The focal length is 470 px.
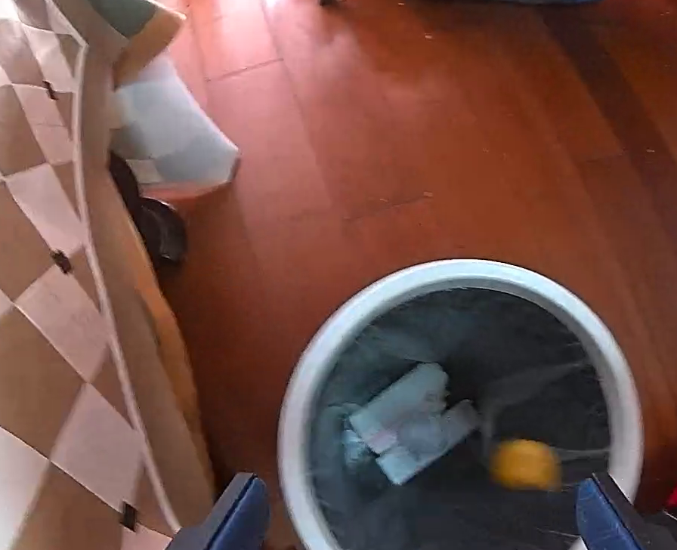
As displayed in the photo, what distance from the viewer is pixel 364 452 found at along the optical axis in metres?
0.473

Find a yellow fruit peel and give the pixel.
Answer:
(523, 463)

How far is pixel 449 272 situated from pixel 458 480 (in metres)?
0.290

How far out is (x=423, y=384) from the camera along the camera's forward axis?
0.465 meters

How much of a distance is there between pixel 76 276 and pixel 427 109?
22.20 inches

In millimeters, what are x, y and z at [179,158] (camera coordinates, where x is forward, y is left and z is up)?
(516, 190, 141)

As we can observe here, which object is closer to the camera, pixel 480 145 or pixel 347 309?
pixel 347 309

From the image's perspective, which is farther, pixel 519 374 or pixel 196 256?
pixel 196 256

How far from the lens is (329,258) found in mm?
577

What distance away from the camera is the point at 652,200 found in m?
0.620

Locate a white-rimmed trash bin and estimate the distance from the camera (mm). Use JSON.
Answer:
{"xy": [296, 444], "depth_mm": 260}

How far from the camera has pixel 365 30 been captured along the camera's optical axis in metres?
0.691

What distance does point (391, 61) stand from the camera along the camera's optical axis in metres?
0.671

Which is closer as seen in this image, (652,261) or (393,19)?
(652,261)

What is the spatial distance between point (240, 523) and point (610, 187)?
28.17 inches

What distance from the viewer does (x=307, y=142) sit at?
0.624m

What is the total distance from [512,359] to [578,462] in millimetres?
110

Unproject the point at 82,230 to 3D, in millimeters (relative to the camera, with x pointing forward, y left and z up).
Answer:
(226, 141, 29)

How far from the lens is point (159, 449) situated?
216 mm
